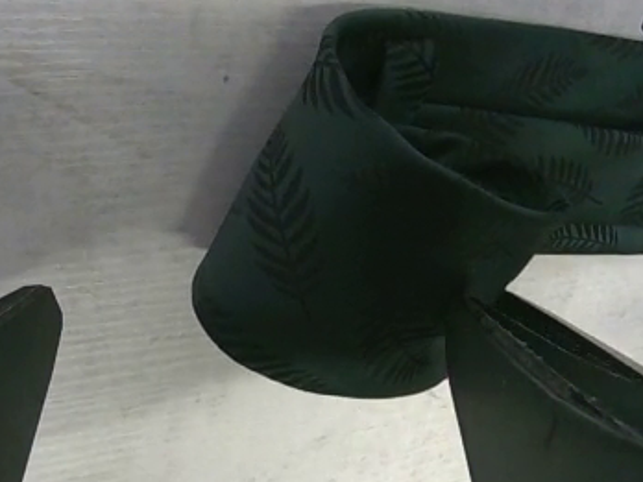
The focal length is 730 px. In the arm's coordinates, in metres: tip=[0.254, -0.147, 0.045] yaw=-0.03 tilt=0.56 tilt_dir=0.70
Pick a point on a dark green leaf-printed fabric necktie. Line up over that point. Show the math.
Dark green leaf-printed fabric necktie: at (448, 148)
Going straight down, the gripper lands at: (249, 309)
Error right in the picture ≈ 0.063 m
Error up in the picture ≈ 0.017 m
Picture right, in the arm's axes = (cos(yaw), sin(yaw)) = (cos(-0.03), sin(-0.03)) = (1.000, -0.030)
Picture up, in the arm's axes = (-sin(yaw), cos(yaw)) = (0.030, 1.000)
Move = error right × picture right + error up × picture up = 0.063 × (1.000, -0.030) + 0.017 × (0.030, 1.000) = (0.064, 0.015) m
Target = tip + move = (0.254, -0.147) + (0.064, 0.015) = (0.318, -0.132) m
Length of the move = √(0.064² + 0.015²) = 0.066 m
Lined up before moving (within 0.02 m)? 0.066 ≥ 0.02, so no
